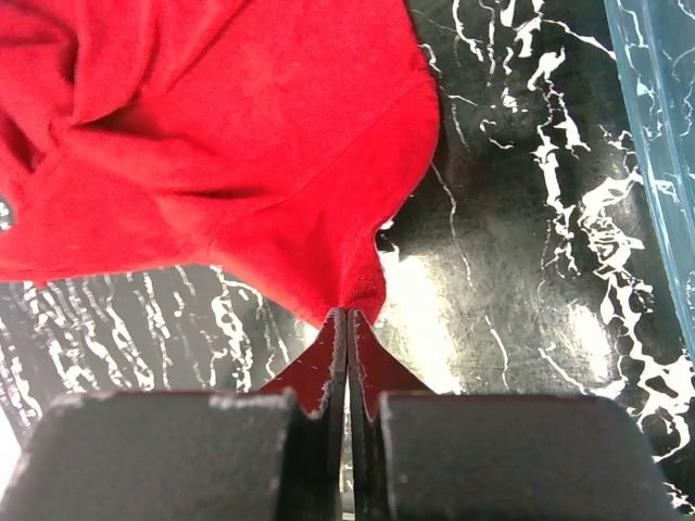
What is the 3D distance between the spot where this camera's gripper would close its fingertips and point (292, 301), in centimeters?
14.8

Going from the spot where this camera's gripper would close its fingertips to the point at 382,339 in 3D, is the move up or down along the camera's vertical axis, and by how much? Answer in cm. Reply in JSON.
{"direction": "down", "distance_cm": 3.7}

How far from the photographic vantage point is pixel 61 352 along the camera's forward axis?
532 mm

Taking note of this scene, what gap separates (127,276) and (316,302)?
25.2cm

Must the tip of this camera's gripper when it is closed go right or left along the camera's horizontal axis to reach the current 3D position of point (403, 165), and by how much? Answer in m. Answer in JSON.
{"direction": "right", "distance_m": 0.034}

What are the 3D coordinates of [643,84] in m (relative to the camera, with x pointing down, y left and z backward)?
(-0.092, -0.148, -0.213)

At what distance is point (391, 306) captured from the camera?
311 mm

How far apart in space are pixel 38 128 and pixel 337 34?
0.259 metres

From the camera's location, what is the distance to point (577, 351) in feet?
0.864

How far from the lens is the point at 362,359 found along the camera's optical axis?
0.325 feet

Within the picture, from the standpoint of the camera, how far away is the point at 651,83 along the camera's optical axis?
21.2cm

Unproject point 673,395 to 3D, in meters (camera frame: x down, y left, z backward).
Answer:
(0.077, -0.189, -0.247)

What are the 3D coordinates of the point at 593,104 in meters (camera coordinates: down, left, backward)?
(-0.086, -0.129, -0.225)

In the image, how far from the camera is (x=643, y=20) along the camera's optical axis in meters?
0.207

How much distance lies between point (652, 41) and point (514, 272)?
13.8cm

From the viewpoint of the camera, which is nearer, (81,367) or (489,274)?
(489,274)

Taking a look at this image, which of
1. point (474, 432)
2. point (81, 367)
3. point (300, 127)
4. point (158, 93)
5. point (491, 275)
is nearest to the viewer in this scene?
point (474, 432)

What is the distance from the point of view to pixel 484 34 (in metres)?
0.238

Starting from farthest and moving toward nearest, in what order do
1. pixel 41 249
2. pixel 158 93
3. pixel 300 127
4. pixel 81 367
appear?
pixel 81 367, pixel 41 249, pixel 158 93, pixel 300 127

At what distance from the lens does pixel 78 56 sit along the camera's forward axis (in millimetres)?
313

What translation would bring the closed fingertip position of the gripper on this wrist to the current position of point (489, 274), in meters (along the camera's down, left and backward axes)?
(-0.014, -0.090, -0.125)

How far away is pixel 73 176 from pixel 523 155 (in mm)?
356

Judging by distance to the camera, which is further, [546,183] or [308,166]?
[308,166]

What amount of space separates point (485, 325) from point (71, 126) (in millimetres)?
348

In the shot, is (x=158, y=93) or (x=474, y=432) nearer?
(x=474, y=432)

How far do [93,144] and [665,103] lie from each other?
380 mm

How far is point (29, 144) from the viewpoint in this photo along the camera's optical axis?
1.257 feet
